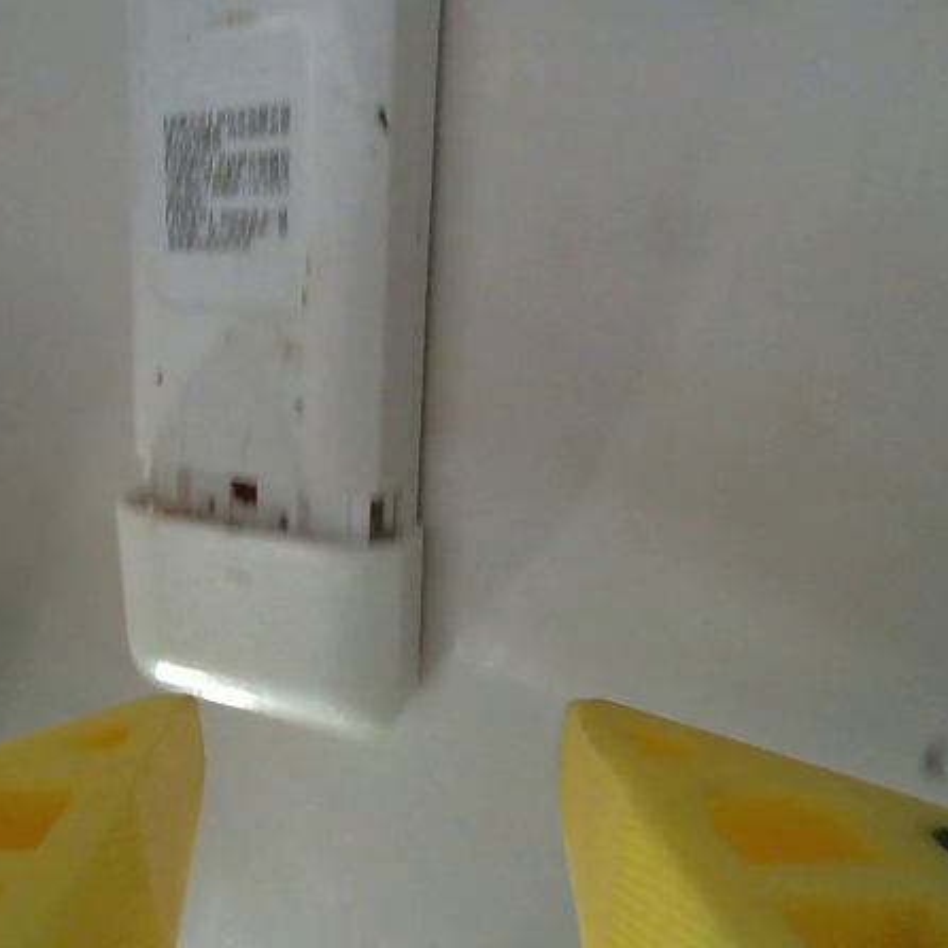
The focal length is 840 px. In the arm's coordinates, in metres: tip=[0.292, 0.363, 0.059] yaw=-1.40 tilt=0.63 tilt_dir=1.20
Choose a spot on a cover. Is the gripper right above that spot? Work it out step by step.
Cover: at (268, 613)
Going straight down, the gripper lands at: (527, 619)
Offset right in the image ≈ -0.037 m
Offset up in the image ≈ -0.002 m
Image right, in the arm's axes = (cos(yaw), sin(yaw)) = (cos(-1.40), sin(-1.40)) = (0.170, -0.985)
Image up, in the arm's axes = (-sin(yaw), cos(yaw)) = (0.985, 0.170)
Move = offset right × image right + offset up × image up = -0.037 × (0.170, -0.985) + (-0.002) × (0.985, 0.170) = (-0.008, 0.036) m
New position = tip + move = (0.292, 0.363) + (-0.008, 0.036) = (0.284, 0.399) m
Distance to move = √((-0.008)² + 0.036²) = 0.037 m
Lined up (within 0.02 m)? 0.037 ≥ 0.02, so no
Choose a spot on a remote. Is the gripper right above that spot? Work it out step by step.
Remote: at (279, 290)
Going straight down, the gripper lands at: (527, 619)
Offset right in the image ≈ -0.033 m
Offset up in the image ≈ 0.049 m
Image right, in the arm's axes = (cos(yaw), sin(yaw)) = (cos(-1.40), sin(-1.40)) = (0.170, -0.985)
Image up, in the arm's axes = (-sin(yaw), cos(yaw)) = (0.985, 0.170)
Move = offset right × image right + offset up × image up = -0.033 × (0.170, -0.985) + 0.049 × (0.985, 0.170) = (0.043, 0.041) m
New position = tip + move = (0.292, 0.363) + (0.043, 0.041) = (0.335, 0.404) m
Distance to move = √(0.043² + 0.041²) = 0.059 m
Lined up (within 0.02 m)? 0.059 ≥ 0.02, so no
